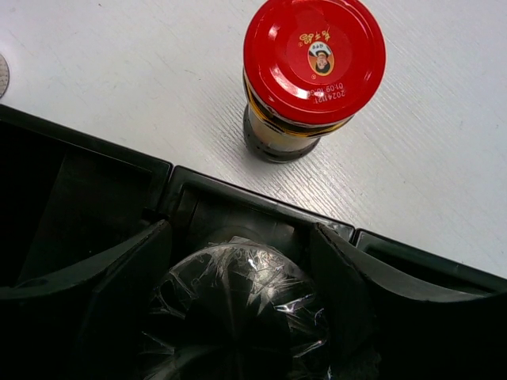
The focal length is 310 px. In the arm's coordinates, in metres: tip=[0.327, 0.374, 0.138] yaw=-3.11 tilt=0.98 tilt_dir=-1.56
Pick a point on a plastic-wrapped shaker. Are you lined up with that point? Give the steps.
Plastic-wrapped shaker: at (238, 301)
Spot straight below the gripper: (242, 227)
Gap right in the picture: about 0.000 m
Gap up in the picture: about -0.022 m
Picture right, in the arm's axes = (cos(yaw), sin(yaw)) = (cos(-3.11), sin(-3.11)) = (-1.000, -0.032)
Picture up, in the arm's axes = (-sin(yaw), cos(yaw)) = (0.032, -1.000)
Move = gap right * picture right + gap up * picture up = 0.000 * (-1.000, -0.032) + (-0.022) * (0.032, -1.000) = (-0.001, 0.022) m
Target = tip + move = (0.327, 0.374) + (-0.001, 0.022) = (0.326, 0.396) m
Distance to move = sqrt((-0.001)^2 + 0.022^2) = 0.022 m
Lined up (within 0.02 m)? 0.022 >= 0.02, so no
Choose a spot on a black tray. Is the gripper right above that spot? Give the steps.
Black tray: at (104, 151)
Spot straight below the gripper: (242, 227)
Gap right in the picture: about -0.085 m
Gap up in the picture: about 0.047 m
Picture right, in the arm's axes = (cos(yaw), sin(yaw)) = (cos(-3.11), sin(-3.11)) = (-1.000, -0.032)
Picture up, in the arm's axes = (-sin(yaw), cos(yaw)) = (0.032, -1.000)
Move = gap right * picture right + gap up * picture up = -0.085 * (-1.000, -0.032) + 0.047 * (0.032, -1.000) = (0.087, -0.044) m
Target = tip + move = (0.327, 0.374) + (0.087, -0.044) = (0.414, 0.330) m
Distance to move = sqrt(0.087^2 + (-0.044)^2) = 0.097 m
Lined up (within 0.02 m)? 0.097 >= 0.02, so no
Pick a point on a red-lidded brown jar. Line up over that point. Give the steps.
Red-lidded brown jar: at (313, 59)
Spot straight below the gripper: (242, 227)
Gap right in the picture: about 0.032 m
Gap up in the picture: about 0.076 m
Picture right, in the arm's axes = (cos(yaw), sin(yaw)) = (cos(-3.11), sin(-3.11)) = (-1.000, -0.032)
Picture up, in the arm's axes = (-sin(yaw), cos(yaw)) = (0.032, -1.000)
Move = gap right * picture right + gap up * picture up = 0.032 * (-1.000, -0.032) + 0.076 * (0.032, -1.000) = (-0.030, -0.077) m
Target = tip + move = (0.327, 0.374) + (-0.030, -0.077) = (0.297, 0.297) m
Distance to move = sqrt((-0.030)^2 + (-0.077)^2) = 0.083 m
Lined up before moving (within 0.02 m)? 0.083 >= 0.02, so no
